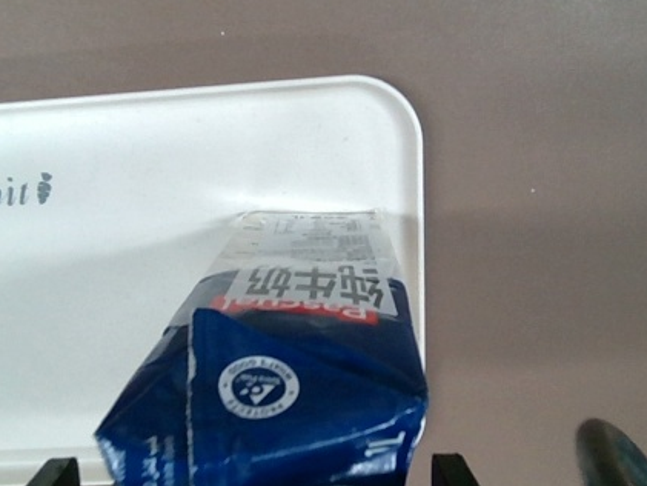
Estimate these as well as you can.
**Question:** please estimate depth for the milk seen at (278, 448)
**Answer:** The depth is 11.5 centimetres.

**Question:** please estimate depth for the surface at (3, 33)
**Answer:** The depth is 27.9 centimetres.

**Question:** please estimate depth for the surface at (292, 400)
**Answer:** The depth is 12.4 centimetres.

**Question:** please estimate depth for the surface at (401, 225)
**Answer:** The depth is 30.5 centimetres.

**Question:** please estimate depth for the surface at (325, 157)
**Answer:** The depth is 29.4 centimetres.

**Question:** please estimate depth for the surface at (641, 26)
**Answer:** The depth is 28.9 centimetres.

